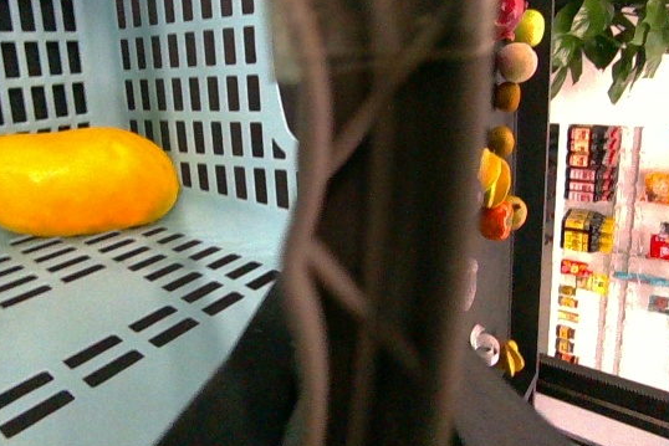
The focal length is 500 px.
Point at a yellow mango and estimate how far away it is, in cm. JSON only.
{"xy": [62, 178], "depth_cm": 27.6}
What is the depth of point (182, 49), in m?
0.302
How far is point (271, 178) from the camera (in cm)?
28.8
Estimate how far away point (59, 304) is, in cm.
22.5
